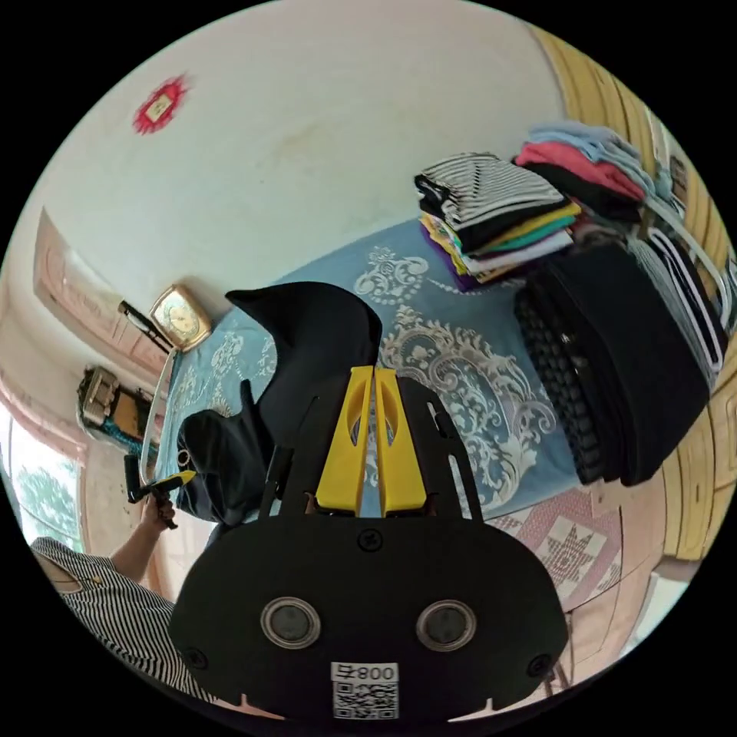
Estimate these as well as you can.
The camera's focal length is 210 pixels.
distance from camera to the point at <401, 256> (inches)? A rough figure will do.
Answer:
In this image, the depth of the point at <401, 256> is roughly 23 inches.
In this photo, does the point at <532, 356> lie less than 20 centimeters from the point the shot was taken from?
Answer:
No
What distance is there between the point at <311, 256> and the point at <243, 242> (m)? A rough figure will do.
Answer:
Taking depth into account, the point at <311, 256> and the point at <243, 242> are 0.28 meters apart.
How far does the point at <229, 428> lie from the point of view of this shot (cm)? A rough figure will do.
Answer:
Along the camera's viewing axis, the point at <229, 428> is 54 centimeters out.
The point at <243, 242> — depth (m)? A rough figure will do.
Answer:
The distance between the lens and the point at <243, 242> is 0.66 meters.
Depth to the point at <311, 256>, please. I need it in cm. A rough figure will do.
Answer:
The point at <311, 256> lies at roughly 78 centimeters from the camera.
